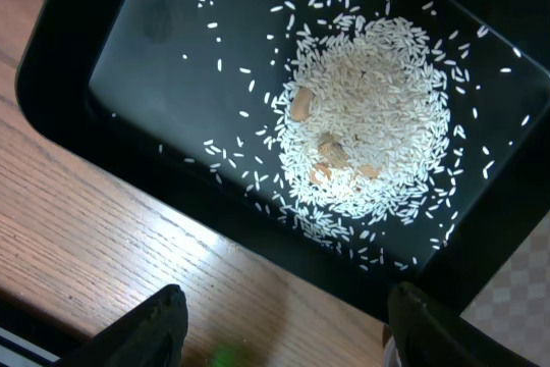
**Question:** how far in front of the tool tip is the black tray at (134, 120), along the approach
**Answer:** approx. 0.128 metres

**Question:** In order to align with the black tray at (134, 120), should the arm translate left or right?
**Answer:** left

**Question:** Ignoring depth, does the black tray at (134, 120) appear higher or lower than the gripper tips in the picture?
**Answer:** higher

